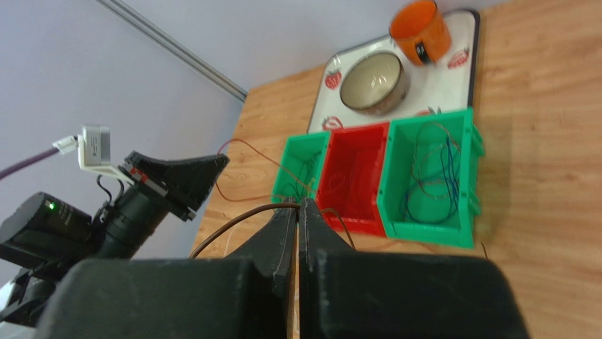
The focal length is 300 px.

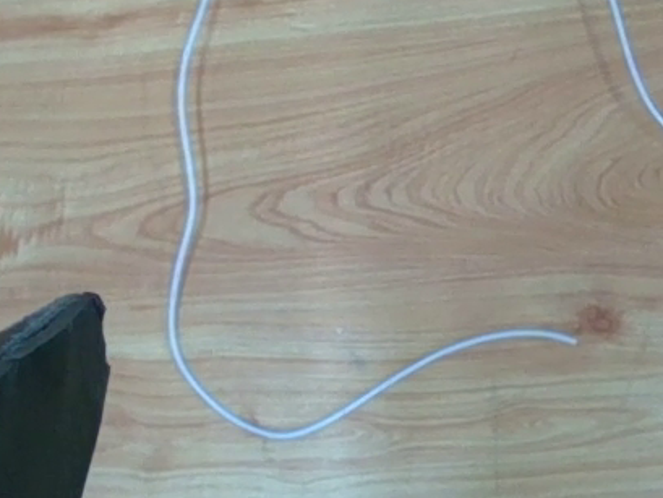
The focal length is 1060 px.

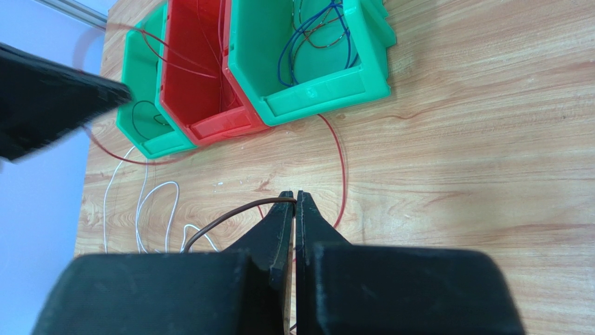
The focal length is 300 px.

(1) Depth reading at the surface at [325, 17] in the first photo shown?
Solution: 0.674 meters
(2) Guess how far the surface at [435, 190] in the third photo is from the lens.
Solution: 0.212 meters
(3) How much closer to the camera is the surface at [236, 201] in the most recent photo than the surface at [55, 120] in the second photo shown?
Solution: 0.071 meters
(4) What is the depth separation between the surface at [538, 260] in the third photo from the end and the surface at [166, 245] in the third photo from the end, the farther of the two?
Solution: 0.542 meters
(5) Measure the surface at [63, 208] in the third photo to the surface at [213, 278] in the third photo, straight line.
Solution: 0.866 meters
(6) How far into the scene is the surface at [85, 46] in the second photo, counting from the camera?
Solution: 0.419 meters
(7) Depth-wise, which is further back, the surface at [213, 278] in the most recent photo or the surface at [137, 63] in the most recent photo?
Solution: The surface at [137, 63] in the most recent photo
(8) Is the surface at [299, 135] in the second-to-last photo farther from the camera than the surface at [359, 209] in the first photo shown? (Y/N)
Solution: N
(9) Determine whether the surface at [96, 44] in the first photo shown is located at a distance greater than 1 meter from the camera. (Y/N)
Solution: N
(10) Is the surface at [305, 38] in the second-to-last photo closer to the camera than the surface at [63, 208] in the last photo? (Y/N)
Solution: Y
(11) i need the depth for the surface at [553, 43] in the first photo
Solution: 0.446 meters
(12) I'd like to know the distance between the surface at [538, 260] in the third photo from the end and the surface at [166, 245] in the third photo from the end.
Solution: 0.876 meters
